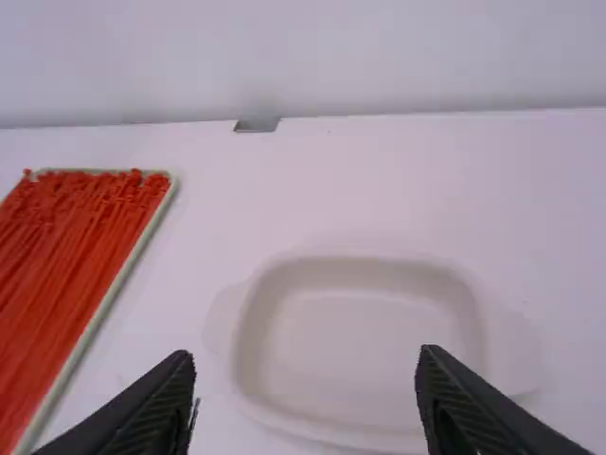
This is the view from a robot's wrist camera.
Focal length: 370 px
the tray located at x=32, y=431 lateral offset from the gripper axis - Left: 228 mm
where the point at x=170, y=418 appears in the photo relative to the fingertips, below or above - Below
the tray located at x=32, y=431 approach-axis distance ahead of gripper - 132 mm
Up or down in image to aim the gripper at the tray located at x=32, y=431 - Down
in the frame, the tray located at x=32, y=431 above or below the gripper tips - Below
